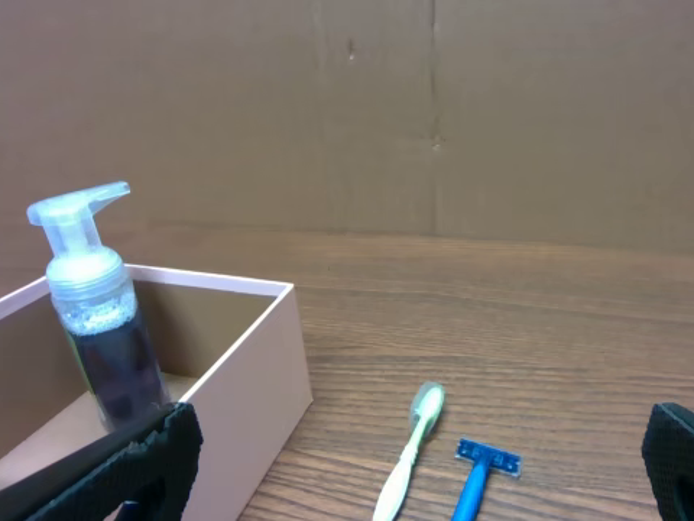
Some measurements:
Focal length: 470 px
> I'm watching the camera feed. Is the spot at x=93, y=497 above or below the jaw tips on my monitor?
In the photo, the spot at x=93, y=497 is below the jaw tips.
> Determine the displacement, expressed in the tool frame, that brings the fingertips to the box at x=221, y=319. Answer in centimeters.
The TCP reaches the box at x=221, y=319 after a tool-frame translation of 14.4 centimeters to the left, 11.3 centimeters down and 22.3 centimeters forward.
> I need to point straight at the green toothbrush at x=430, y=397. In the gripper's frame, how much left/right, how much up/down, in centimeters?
Shift 0.9 centimeters to the right and 15.8 centimeters down.
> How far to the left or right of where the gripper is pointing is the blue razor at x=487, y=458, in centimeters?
That's 4.5 centimeters to the right.
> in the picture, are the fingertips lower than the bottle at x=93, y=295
Yes.
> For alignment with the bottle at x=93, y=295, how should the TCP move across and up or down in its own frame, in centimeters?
Aligning the claw with the bottle at x=93, y=295 in the gripper's own frame takes 20.5 centimeters to the left and 7.3 centimeters down.
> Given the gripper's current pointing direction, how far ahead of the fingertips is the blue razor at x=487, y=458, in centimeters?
Roughly 14.5 centimeters ahead of the tips.
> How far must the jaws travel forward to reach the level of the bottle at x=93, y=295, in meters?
0.185 meters ahead.
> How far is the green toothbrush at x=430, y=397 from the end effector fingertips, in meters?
The green toothbrush at x=430, y=397 is 0.249 meters away.
